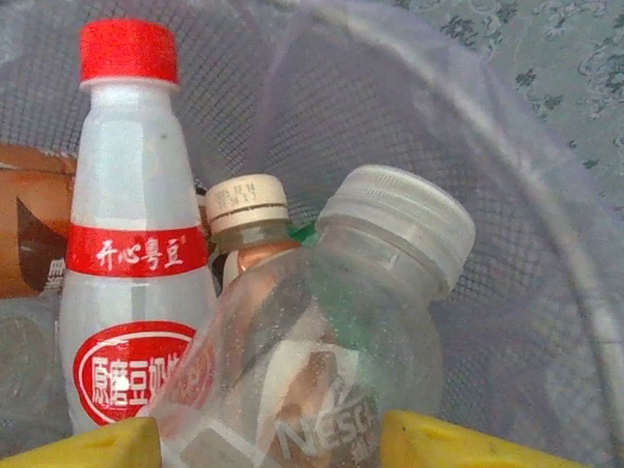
If the image is rotated 180 degrees, which side of the white cap near (403, 218) does the beige-capped bottle near (247, 207) end up on: right or left?
Answer: Right
If this image loads line by line from the top down, which of the white cap near (403, 218) or the red cap near (129, 52) appears on screen first?
Answer: The red cap
If a bug swapped left and right in a detector, which object would it wrongly call the left one, the white cap near (403, 218) or the red cap near (129, 52)?
Answer: The white cap
If a push sent the beige-capped bottle near (247, 207) sliding toward the red cap near (129, 52), which direction would it head from the camera's viewpoint, left or right?
Answer: Left
